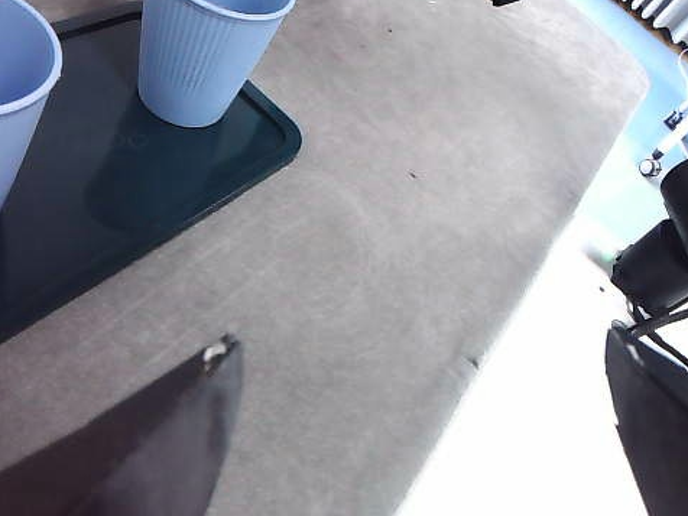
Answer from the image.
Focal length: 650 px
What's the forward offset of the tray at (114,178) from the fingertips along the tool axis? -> about 25.8 cm
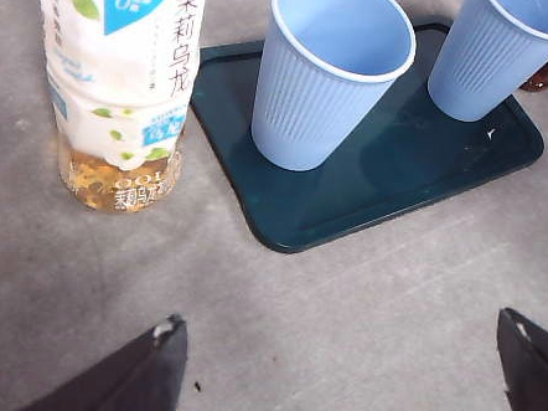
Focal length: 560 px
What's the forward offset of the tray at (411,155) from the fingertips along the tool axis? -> about 30.2 cm
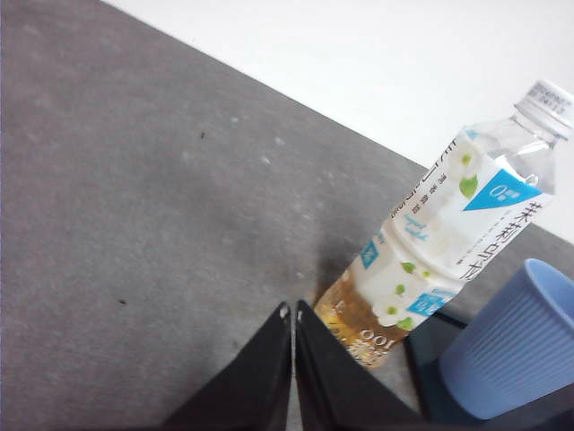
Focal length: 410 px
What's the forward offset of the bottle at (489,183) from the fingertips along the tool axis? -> about 9.9 cm
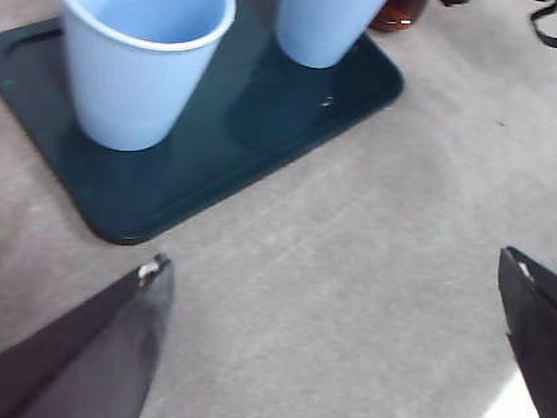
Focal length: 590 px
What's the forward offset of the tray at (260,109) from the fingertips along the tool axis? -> about 29.1 cm
